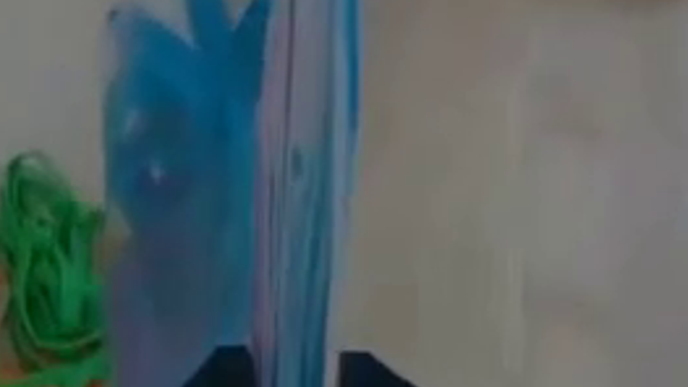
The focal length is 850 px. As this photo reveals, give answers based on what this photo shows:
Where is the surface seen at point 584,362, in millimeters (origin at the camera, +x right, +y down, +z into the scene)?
(105, 76, 395)

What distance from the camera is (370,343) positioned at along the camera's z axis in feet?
1.187

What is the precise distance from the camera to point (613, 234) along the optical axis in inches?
16.84

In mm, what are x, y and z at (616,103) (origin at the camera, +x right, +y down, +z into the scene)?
(135, -45, 462)

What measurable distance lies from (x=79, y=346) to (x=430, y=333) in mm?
152

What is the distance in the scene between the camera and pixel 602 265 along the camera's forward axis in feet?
1.374

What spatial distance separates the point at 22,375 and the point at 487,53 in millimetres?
277

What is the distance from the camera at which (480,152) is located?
0.420 meters

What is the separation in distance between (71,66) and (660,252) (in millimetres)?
290

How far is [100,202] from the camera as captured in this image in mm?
342

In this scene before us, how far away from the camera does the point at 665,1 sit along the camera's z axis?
0.503 meters

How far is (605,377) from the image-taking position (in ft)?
1.295

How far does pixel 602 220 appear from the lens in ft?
1.408

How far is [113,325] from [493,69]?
0.234 m

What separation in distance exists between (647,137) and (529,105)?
0.065m

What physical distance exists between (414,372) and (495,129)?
132 mm

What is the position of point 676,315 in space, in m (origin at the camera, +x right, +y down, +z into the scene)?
(0.152, 0.058, 0.422)

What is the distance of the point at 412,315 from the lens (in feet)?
1.226
